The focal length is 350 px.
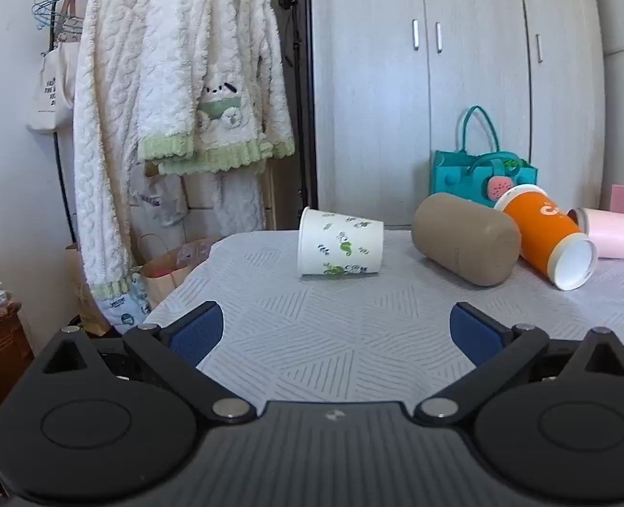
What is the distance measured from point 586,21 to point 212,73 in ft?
4.067

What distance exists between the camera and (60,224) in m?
1.118

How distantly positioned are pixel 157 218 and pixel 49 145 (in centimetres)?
53.6

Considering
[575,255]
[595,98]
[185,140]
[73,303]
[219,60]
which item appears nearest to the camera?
[575,255]

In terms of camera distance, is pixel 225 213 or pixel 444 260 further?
pixel 225 213

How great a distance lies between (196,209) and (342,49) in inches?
30.89

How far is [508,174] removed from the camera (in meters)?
0.792

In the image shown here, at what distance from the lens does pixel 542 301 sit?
0.277 metres

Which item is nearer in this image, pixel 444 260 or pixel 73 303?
pixel 444 260

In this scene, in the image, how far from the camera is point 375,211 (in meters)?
1.072

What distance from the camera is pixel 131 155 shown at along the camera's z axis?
80.1cm

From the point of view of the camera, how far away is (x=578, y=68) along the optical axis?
82.0 cm

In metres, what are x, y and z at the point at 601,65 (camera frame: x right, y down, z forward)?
(1.017, -0.640, 0.797)

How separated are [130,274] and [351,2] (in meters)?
0.996

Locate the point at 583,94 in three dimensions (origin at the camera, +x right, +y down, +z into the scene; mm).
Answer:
(921, -521, 851)

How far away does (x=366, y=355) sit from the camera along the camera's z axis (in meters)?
0.240

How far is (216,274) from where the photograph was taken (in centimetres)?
36.8

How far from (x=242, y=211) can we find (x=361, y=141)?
423 mm

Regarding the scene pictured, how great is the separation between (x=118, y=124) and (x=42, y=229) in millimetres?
639

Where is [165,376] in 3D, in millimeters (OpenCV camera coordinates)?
(-32, 28, 71)

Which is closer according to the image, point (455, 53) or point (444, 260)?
point (444, 260)

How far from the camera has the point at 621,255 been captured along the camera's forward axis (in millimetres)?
324

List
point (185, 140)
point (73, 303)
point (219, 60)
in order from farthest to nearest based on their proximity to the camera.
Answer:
point (73, 303) > point (219, 60) > point (185, 140)
